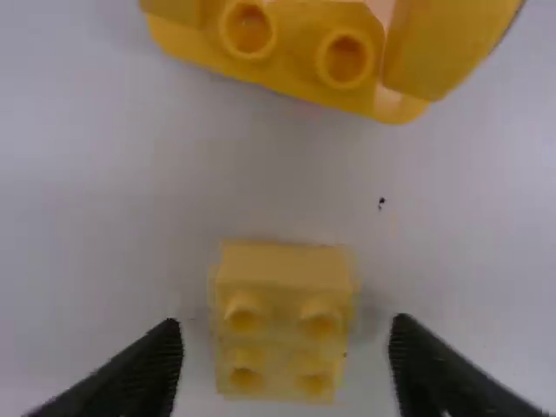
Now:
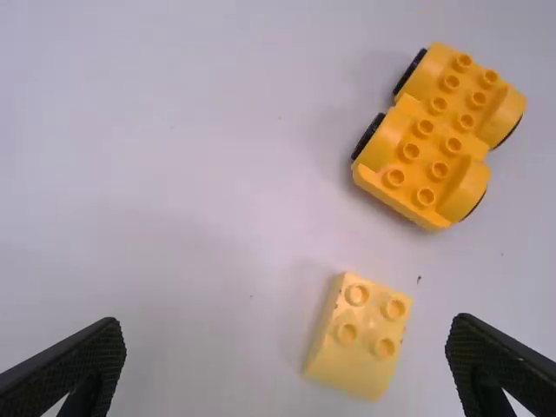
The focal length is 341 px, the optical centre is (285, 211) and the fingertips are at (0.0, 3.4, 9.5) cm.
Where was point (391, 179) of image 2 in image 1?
[235, 43]
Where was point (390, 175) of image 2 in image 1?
[231, 31]
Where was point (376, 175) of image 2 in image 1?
[201, 34]
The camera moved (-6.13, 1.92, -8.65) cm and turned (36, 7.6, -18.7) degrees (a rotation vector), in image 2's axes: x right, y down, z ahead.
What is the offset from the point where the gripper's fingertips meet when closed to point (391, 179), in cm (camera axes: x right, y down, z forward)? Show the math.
Same point in image 1: (235, 43)
Lens distortion: small
Corrected for the turn = (235, 43) rotated by (-36, -7.6, 18.7) degrees = (213, 252)
Disparity in x = 213 - 391 = -178 px
Pixels from centre = 213 - 285 = -72 px
Depth = (focal length · move right - pixels from centre · move ahead) / disparity = (341 · (-6.13) - (-72) · (-8.65)) / (-178) = (-2090.33 - 622.8) / (-178) = -2713.13 / (-178) = 15.2 cm
Right of the camera = (x - centre x) · depth / focal length = (391 - 285) · 15.2 / 341 = 4.7 cm
Down from the camera = (y - centre y) · depth / focal length = (179 - 211) · 15.2 / 341 = -1.4 cm
From the fingertips = (right, down, depth) - fingertips = (4.7, -1.4, 15.2) - (0.0, 3.4, 9.5) = (4.7, -4.8, 5.7) cm
Would the fingertips close on that exact spot? no
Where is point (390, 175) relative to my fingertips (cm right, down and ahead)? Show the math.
Same point in image 1: (231, 31)
Lens distortion: small
Corrected for the turn = (231, 31) rotated by (-36, -7.6, 18.7) degrees = (214, 242)
Disparity in x = 214 - 390 = -176 px
Pixels from centre = 214 - 285 = -71 px
Depth = (focal length · move right - pixels from centre · move ahead) / disparity = (341 · (-6.13) - (-71) · (-8.65)) / (-176) = (-2090.33 - 614.15) / (-176) = -2704.48 / (-176) = 15.4 cm
Right of the camera = (x - centre x) · depth / focal length = (390 - 285) · 15.4 / 341 = 4.7 cm
Down from the camera = (y - centre y) · depth / focal length = (175 - 211) · 15.4 / 341 = -1.6 cm
From the fingertips = (right, down, depth) - fingertips = (4.7, -1.6, 15.4) - (0.0, 3.4, 9.5) = (4.7, -5.0, 5.9) cm
Would the fingertips close on that exact spot? no
